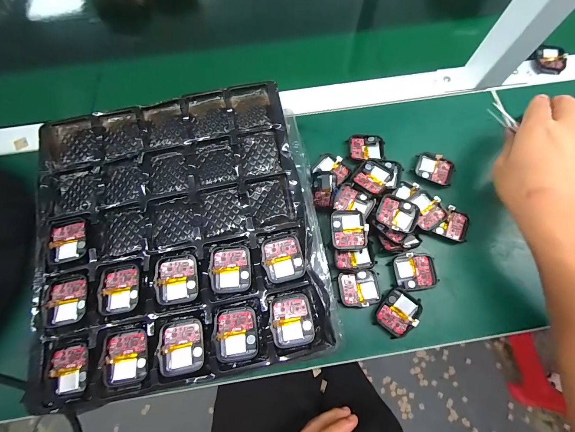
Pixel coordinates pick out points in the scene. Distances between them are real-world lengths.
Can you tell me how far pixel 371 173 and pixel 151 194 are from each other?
236 millimetres

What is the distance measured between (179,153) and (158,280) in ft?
0.433

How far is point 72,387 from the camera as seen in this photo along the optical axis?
0.221m

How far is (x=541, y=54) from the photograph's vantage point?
374mm

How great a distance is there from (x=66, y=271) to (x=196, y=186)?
0.451 ft

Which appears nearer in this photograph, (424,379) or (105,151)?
(105,151)

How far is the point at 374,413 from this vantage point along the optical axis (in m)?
0.376

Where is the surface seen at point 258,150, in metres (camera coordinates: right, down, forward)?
(-0.031, -0.069, 0.281)

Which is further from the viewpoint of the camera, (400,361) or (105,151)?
(400,361)

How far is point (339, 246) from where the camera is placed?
0.279 meters

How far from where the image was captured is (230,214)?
264 mm

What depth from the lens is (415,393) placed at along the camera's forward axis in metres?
0.855

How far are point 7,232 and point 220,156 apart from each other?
0.809 ft

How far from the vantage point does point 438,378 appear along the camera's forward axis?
0.869 metres

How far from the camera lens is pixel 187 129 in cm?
28.8

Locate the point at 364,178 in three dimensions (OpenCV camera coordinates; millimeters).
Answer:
(86, -42, 299)

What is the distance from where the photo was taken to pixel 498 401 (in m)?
0.852

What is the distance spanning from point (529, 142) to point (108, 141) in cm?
42.3

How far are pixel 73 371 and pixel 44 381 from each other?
0.024 metres

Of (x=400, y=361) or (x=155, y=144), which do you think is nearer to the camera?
(x=155, y=144)

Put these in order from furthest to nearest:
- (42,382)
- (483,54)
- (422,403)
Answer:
(422,403), (483,54), (42,382)

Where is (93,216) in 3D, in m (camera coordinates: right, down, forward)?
(-0.187, 0.001, 0.259)

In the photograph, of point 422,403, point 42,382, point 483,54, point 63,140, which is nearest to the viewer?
point 42,382
